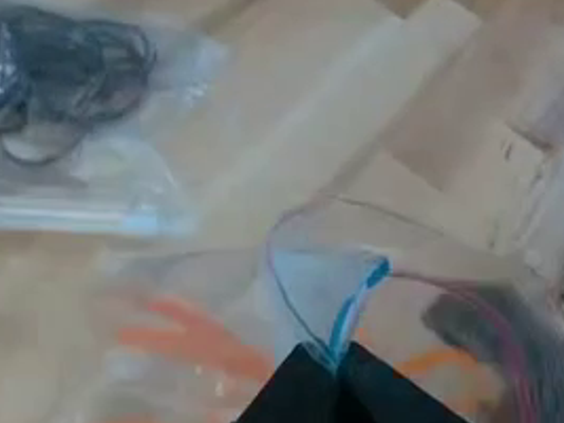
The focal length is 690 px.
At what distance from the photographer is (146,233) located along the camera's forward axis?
0.314m

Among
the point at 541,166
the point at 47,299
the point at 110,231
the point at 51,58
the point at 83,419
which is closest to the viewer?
the point at 83,419

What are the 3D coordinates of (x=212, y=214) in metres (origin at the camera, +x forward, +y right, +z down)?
(0.332, -0.034, 0.002)

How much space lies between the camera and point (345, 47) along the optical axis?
0.432 metres

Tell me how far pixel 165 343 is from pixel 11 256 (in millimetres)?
76

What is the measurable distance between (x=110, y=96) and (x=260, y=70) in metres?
0.095

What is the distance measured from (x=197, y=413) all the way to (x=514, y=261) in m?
0.198

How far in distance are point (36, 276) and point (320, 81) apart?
0.667 feet

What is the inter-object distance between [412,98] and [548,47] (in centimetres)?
14.0

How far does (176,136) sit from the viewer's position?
0.353 meters

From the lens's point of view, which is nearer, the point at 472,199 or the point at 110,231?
the point at 110,231

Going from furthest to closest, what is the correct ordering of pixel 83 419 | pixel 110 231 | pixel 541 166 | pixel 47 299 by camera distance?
pixel 541 166
pixel 110 231
pixel 47 299
pixel 83 419

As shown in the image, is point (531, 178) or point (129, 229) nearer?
point (129, 229)

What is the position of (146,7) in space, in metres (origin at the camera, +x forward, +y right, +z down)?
(0.399, -0.079, -0.117)

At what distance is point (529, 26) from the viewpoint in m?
0.507

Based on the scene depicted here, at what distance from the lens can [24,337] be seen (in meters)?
0.270

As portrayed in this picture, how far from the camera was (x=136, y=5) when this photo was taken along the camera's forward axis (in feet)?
1.302

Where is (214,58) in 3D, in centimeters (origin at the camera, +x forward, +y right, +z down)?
(38.9, -3.9, -8.5)

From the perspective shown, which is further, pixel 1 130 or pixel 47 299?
pixel 1 130

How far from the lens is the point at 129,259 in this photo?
30.5 centimetres

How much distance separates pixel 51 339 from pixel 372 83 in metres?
0.247

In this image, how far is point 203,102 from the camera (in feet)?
1.218

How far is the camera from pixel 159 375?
0.917 feet
